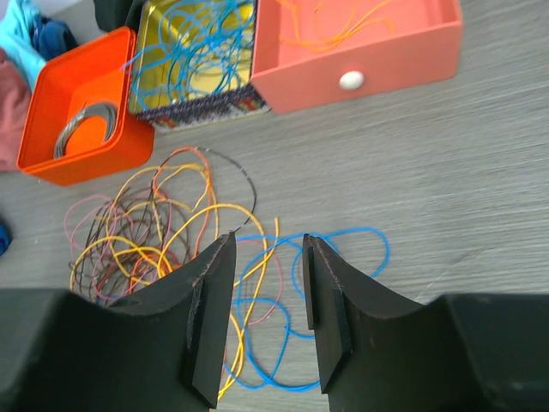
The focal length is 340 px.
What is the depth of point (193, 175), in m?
0.399
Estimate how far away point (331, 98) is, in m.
0.346
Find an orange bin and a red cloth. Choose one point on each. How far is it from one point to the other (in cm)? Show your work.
Orange bin: pixel (87, 76), depth ≈ 53.0 cm
Red cloth: pixel (14, 89), depth ≈ 48.9 cm
Offset across the image ≈ 9.1 cm
Depth offset = 53.0 - 48.9 = 4.1 cm
Distance = √(offset across the image² + depth offset²) = √(9.1² + 4.1²) = 10.0 cm
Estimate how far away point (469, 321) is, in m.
0.033
